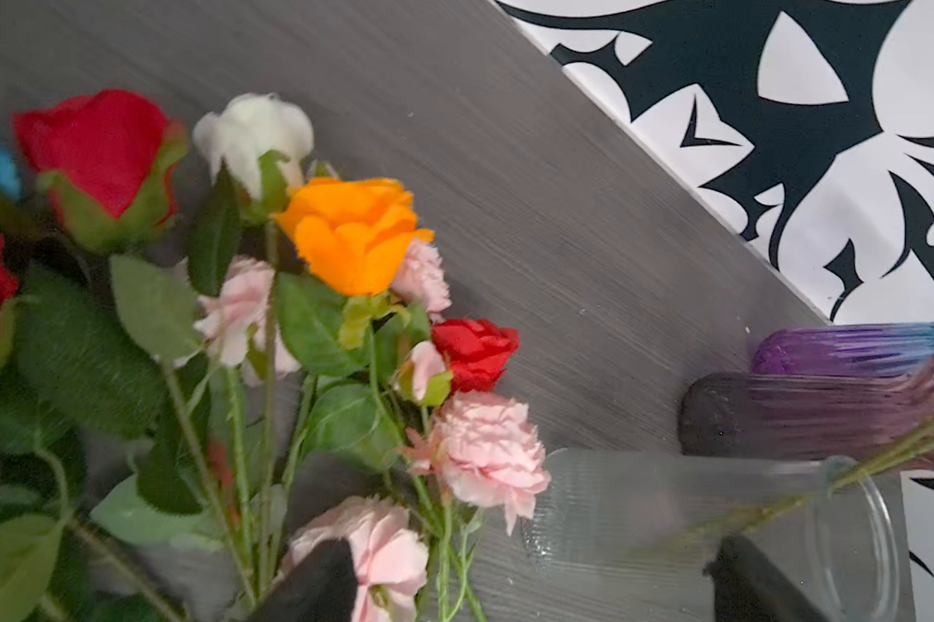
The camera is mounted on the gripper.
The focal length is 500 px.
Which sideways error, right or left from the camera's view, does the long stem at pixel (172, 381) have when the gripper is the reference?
Left
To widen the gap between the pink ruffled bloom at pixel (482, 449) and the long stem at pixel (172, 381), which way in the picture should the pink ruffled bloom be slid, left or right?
Right
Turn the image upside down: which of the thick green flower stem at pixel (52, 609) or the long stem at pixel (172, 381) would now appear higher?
The thick green flower stem
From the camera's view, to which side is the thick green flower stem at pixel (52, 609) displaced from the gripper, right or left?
Left
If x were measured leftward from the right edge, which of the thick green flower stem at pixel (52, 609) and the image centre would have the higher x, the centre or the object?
The object
